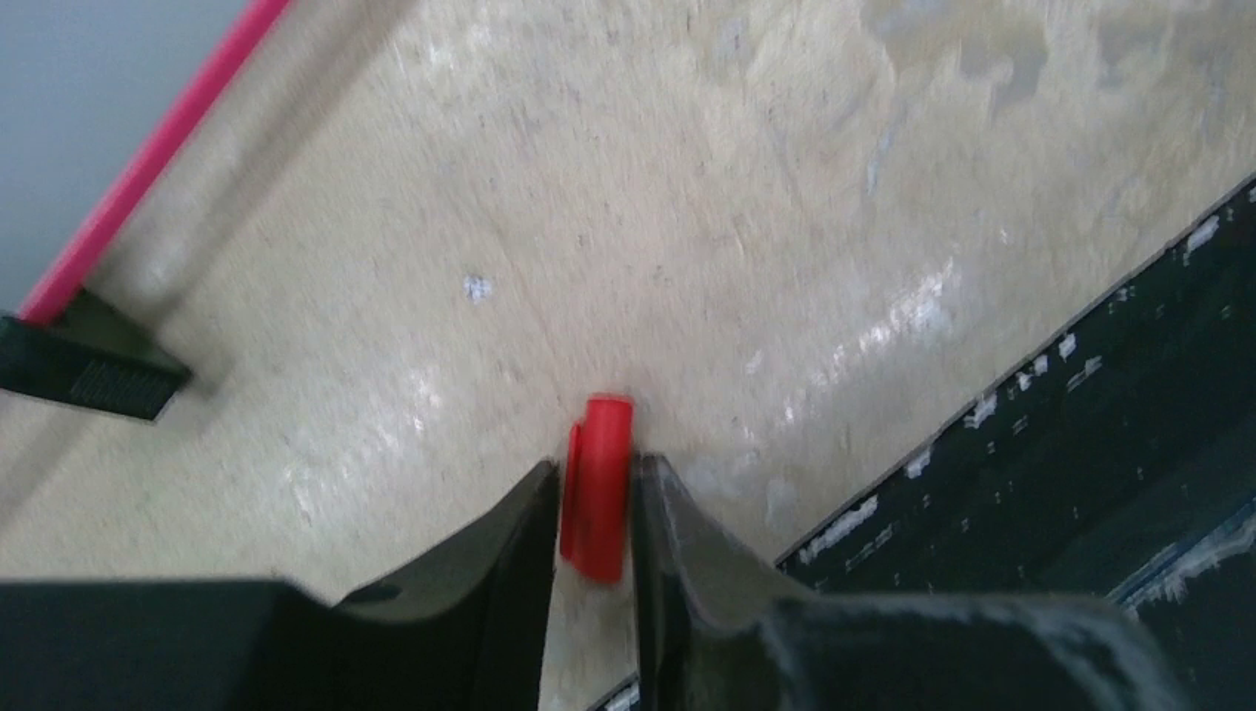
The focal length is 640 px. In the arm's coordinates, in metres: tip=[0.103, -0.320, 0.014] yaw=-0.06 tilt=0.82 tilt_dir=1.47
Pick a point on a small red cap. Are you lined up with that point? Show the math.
Small red cap: pixel (599, 445)
Where the gripper would land if lowered straight down: (603, 465)
Error right in the image: about -0.001 m
Error up in the image: about 0.005 m
Image right, in the arm's axes = (cos(yaw), sin(yaw)) = (cos(-0.06), sin(-0.06)) = (0.998, -0.060)
Image up, in the arm's axes = (-sin(yaw), cos(yaw)) = (0.060, 0.998)
Move = error right * image right + error up * image up = -0.001 * (0.998, -0.060) + 0.005 * (0.060, 0.998) = (-0.001, 0.005) m
Target = tip + move = (0.103, -0.320) + (-0.001, 0.005) = (0.102, -0.315) m
Distance to move = sqrt((-0.001)^2 + 0.005^2) = 0.005 m
Lined up (within 0.02 m)? 0.005 < 0.02, so yes
